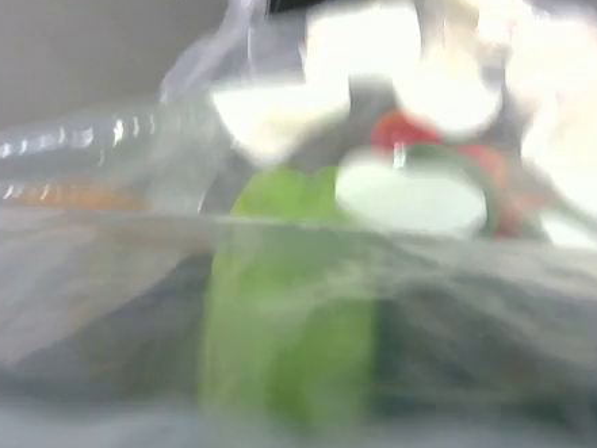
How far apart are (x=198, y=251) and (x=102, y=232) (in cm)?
3.7

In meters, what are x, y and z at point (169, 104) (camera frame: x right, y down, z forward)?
(-0.051, -0.047, 0.205)

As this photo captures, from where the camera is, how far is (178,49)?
21.9cm

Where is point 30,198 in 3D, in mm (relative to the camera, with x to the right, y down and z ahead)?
(-97, -9, 189)

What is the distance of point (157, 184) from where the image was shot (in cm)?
19.1

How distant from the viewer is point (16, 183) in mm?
192

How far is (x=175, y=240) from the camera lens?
0.590ft

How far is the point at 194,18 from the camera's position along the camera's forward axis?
0.742ft

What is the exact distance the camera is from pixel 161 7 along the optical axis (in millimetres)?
229

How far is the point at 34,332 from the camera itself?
0.553ft

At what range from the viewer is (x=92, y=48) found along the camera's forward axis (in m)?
0.219

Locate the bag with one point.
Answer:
[460,133]
